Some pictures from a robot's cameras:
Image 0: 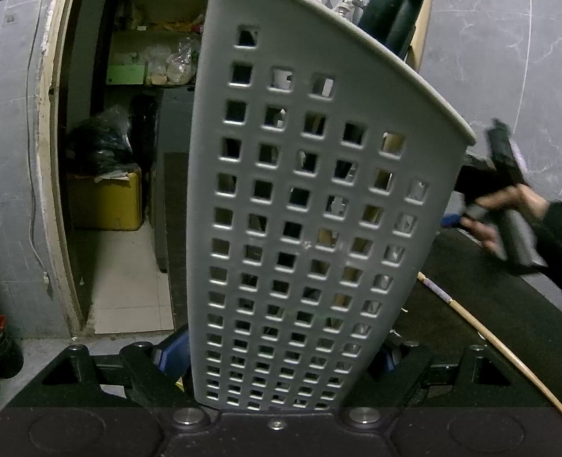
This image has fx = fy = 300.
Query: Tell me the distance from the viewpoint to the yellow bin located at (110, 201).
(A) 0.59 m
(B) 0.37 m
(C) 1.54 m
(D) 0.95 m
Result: (C)
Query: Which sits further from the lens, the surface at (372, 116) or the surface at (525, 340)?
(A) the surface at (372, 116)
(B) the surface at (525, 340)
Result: (B)
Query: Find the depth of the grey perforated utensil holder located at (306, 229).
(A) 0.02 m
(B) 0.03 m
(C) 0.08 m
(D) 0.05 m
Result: (C)
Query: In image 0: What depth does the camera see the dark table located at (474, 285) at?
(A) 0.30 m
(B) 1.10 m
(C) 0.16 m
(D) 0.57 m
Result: (A)
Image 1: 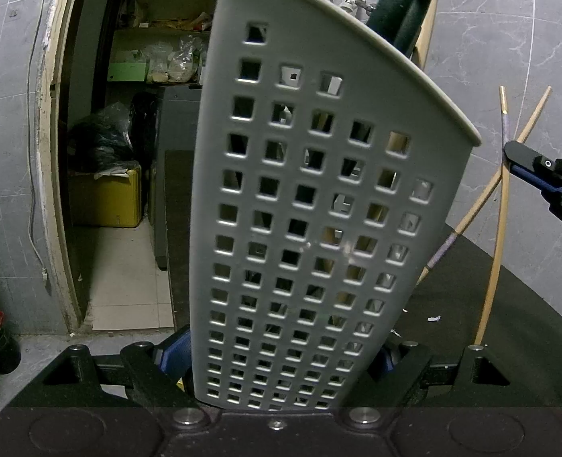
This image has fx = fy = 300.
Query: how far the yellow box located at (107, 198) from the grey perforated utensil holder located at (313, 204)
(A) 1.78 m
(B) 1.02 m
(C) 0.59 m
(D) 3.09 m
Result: (A)
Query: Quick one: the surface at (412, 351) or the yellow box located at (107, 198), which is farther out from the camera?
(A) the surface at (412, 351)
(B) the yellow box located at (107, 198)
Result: (B)
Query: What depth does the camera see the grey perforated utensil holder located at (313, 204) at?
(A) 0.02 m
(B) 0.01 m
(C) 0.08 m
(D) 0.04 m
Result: (C)
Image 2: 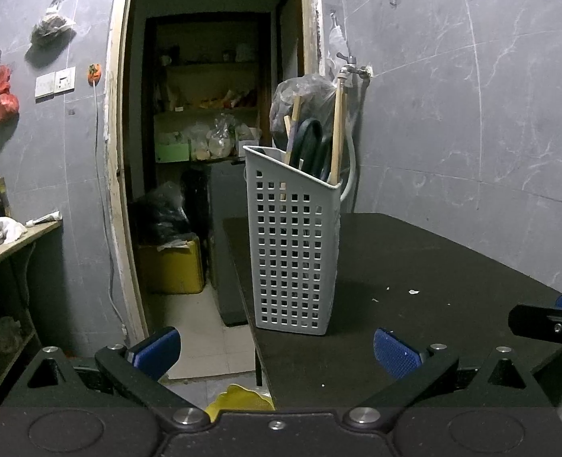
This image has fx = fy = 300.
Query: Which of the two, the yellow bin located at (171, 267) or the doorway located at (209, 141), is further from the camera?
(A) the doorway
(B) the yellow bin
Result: (A)
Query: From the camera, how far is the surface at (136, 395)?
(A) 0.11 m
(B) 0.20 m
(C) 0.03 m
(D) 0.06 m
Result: (D)
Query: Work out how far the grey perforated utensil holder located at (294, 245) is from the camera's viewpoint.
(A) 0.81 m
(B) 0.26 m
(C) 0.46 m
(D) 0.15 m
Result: (B)
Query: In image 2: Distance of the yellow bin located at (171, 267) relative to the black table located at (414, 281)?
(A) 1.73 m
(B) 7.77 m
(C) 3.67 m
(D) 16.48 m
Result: (A)
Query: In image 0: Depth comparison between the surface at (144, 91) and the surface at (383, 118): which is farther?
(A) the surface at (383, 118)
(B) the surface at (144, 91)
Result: (B)
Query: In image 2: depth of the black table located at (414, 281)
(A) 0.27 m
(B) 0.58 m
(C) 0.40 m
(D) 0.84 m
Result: (C)
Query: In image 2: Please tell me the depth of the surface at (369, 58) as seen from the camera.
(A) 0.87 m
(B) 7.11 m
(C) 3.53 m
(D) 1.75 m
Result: (A)
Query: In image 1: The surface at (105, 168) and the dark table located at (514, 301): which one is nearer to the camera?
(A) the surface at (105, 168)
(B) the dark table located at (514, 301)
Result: (B)
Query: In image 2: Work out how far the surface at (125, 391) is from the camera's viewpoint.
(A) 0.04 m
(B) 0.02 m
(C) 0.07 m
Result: (C)
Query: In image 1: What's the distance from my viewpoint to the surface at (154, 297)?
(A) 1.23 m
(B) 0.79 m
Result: (A)
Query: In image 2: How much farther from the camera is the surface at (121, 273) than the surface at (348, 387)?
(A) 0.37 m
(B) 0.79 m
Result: (B)
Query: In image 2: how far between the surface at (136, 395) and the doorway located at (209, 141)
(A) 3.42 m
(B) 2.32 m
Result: (B)
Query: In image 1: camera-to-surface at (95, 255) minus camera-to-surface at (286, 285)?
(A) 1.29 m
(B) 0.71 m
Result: (A)
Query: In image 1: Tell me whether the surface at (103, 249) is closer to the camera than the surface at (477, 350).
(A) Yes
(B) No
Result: (B)
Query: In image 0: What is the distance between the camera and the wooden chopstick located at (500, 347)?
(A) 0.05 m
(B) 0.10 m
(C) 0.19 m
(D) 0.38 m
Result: (C)
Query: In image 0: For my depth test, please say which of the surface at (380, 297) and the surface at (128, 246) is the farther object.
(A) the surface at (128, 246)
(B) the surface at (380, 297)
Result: (A)
